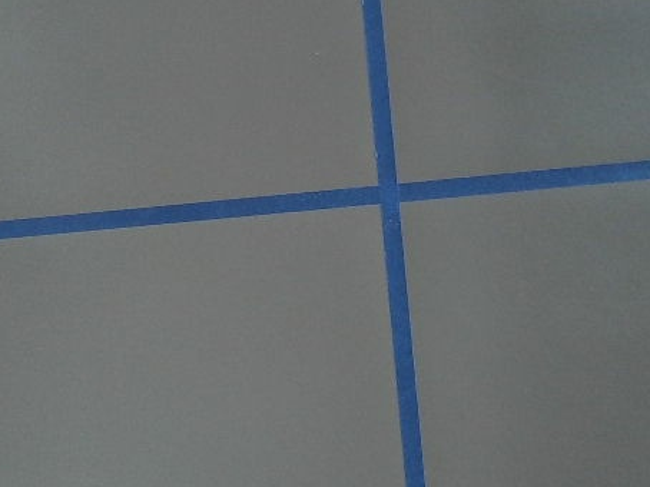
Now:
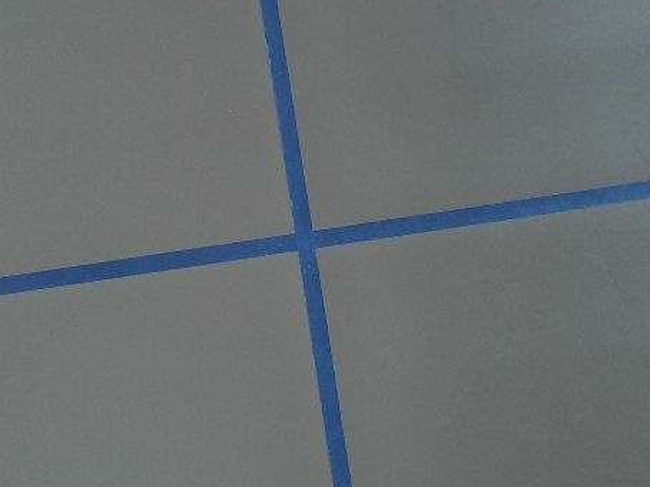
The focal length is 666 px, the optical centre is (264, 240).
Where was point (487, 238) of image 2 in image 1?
[583, 201]
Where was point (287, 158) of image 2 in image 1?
[374, 106]
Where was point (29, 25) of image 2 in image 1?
out of view
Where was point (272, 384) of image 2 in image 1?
[345, 339]
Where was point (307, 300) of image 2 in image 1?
[386, 255]
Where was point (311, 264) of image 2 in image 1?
[393, 218]
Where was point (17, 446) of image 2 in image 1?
[86, 383]
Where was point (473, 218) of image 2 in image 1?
[569, 179]
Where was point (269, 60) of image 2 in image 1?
[362, 1]
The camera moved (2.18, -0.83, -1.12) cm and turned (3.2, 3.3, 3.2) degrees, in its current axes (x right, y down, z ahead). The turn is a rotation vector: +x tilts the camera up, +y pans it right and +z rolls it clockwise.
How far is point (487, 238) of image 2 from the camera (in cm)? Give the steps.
Same point in image 1: (583, 201)
Lens distortion: small
Without the rotation = (583, 201) rotated by (-3.2, -3.3, -3.2) degrees = (535, 223)
Disparity in x = 535 − 487 = 48 px
Pixels from centre = 535 − 264 = 271 px
Depth = (focal length × move right − pixels from centre × move ahead) / disparity = (666 × 2.18 − 271 × (-1.12)) / 48 = (1451.88 − (-303.52)) / 48 = 1755.4 / 48 = 36.6 cm
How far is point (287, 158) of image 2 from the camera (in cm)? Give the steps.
Same point in image 1: (374, 106)
Lens distortion: small
Without the rotation = (374, 106) rotated by (-3.2, -3.3, -3.2) degrees = (328, 140)
Disparity in x = 328 − 287 = 41 px
Pixels from centre = 328 − 264 = 64 px
Depth = (focal length × move right − pixels from centre × move ahead) / disparity = (666 × 2.18 − 64 × (-1.12)) / 41 = (1451.88 − (-71.68)) / 41 = 1523.56 / 41 = 37.2 cm
